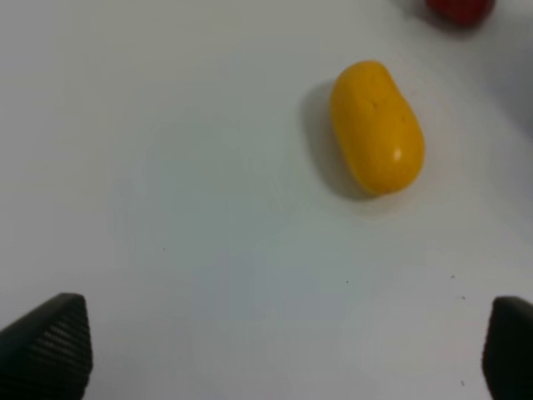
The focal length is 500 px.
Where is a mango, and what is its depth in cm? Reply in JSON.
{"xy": [376, 127], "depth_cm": 35.9}
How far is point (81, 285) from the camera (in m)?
0.35
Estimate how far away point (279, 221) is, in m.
0.38
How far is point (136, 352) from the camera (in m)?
0.33
